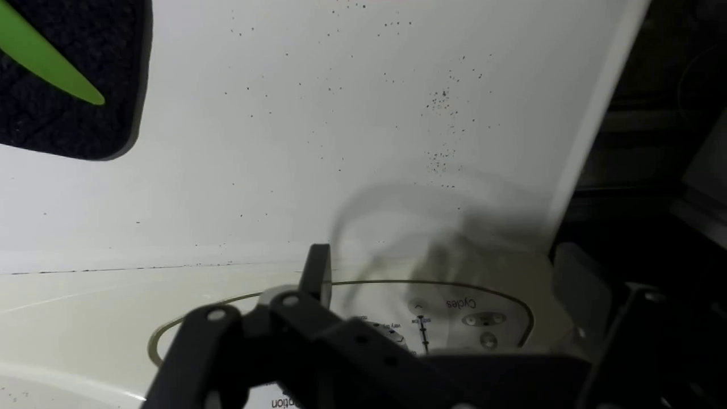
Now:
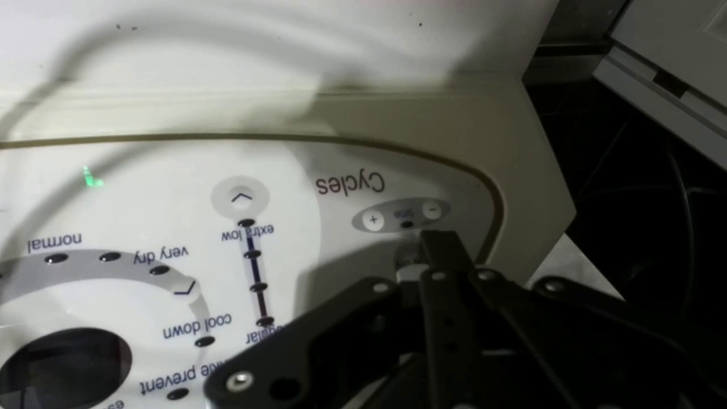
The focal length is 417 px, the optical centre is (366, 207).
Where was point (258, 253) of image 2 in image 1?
[425, 329]
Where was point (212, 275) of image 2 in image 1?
[408, 335]
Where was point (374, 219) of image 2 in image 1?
[471, 320]
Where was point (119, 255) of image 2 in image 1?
[378, 325]
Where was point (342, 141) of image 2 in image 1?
[457, 284]
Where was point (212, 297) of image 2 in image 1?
[409, 344]
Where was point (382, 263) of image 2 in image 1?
[474, 340]
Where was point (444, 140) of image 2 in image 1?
[504, 285]
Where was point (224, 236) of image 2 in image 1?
[412, 321]
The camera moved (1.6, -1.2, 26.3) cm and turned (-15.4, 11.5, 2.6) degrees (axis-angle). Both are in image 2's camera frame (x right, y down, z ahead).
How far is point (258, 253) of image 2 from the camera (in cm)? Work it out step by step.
Same point in image 1: (425, 329)
Lens distortion: small
Corrected for the turn = (425, 329) rotated by (15.4, -11.5, -2.6) degrees = (342, 212)
Disparity in x = 342 - 258 = 84 px
Pixels from centre = 342 - 366 = -24 px
Depth = (focal length * move right - pixels from centre * move ahead) / disparity = (417 * 1.6 - (-24) * 26.3) / 84 = (667.2 - (-631.2)) / 84 = 1298.4 / 84 = 15.5 cm
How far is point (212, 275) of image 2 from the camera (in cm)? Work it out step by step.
Same point in image 1: (408, 335)
Lens distortion: small
Corrected for the turn = (408, 335) rotated by (15.4, -11.5, -2.6) degrees = (327, 219)
Disparity in x = 327 - 212 = 115 px
Pixels from centre = 327 - 366 = -39 px
Depth = (focal length * move right - pixels from centre * move ahead) / disparity = (417 * 1.6 - (-39) * 26.3) / 115 = (667.2 - (-1025.7)) / 115 = 1692.9 / 115 = 14.7 cm
